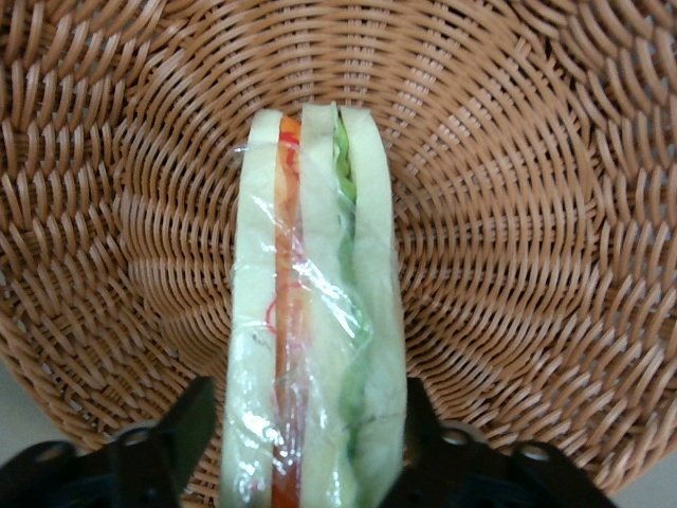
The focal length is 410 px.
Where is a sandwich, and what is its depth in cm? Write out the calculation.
Position in the image: (312, 319)
Edge pixels: (232, 302), (400, 312)
Span in the image = √((400 − 232)² + (312 − 302)²) = 168 px
Physical span ≈ 4.9 cm
Depth = focal length × physical span / span in the image = 410 × 4.9 / 168 = 12.0 cm
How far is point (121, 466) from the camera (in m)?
0.099
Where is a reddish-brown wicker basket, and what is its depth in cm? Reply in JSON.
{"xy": [508, 212], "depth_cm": 17.4}
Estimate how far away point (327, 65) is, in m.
0.166
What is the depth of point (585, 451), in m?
0.168
